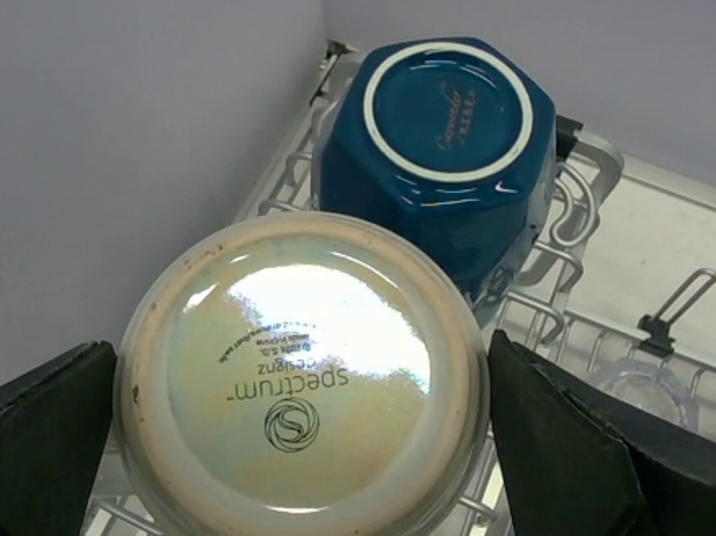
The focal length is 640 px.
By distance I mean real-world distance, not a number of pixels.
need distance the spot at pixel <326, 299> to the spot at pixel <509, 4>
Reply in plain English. The spot at pixel <509, 4> lies at a distance from the spot at pixel <326, 299> of about 47.1cm.
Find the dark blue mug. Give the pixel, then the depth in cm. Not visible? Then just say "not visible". <445, 154>, 17.2cm
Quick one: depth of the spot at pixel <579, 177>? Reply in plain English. Relative to the camera, the spot at pixel <579, 177> sits at a depth of 29.7cm.
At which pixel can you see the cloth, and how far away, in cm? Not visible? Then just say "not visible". not visible
